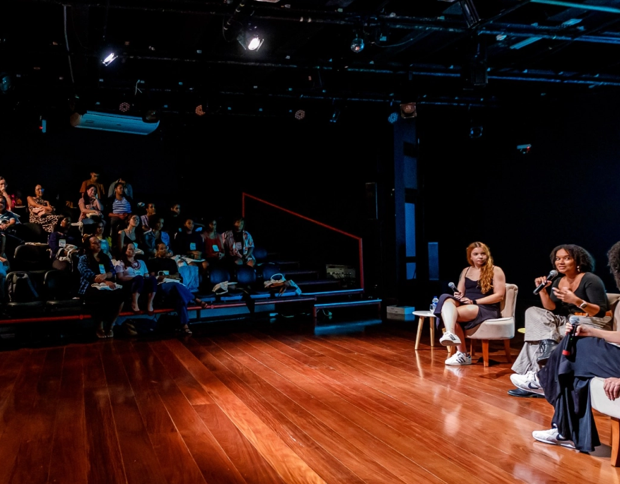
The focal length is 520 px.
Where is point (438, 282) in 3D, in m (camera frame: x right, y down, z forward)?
(2.07, 0.65, 8.88)

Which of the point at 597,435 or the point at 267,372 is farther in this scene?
the point at 267,372

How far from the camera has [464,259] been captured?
32.6 ft

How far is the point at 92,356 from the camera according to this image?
18.4 ft

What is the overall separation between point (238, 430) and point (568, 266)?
268 cm

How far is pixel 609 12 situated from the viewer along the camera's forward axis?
6.88 m

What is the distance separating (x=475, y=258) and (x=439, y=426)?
2402mm

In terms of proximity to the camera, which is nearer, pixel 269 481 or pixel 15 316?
pixel 269 481

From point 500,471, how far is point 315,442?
102 centimetres

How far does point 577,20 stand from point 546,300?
432 centimetres

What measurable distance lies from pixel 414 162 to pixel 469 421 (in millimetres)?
6481

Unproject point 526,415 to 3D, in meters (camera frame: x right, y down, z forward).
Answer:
(1.49, 1.21, 3.89)

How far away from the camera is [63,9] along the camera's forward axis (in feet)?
18.2

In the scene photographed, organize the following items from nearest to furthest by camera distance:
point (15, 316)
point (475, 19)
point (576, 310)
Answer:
point (576, 310), point (475, 19), point (15, 316)

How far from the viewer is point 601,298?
4.04m

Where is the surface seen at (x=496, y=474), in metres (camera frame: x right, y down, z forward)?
(0.95, 1.20, 2.87)

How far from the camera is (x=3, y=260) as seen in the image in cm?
670

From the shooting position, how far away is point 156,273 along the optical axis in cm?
774

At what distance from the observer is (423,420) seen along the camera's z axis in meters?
3.72

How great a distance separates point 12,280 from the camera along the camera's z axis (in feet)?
21.1

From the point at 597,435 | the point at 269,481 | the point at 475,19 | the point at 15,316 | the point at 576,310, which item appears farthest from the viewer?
the point at 15,316

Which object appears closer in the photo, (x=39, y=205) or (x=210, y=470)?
(x=210, y=470)

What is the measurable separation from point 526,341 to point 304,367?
203 centimetres
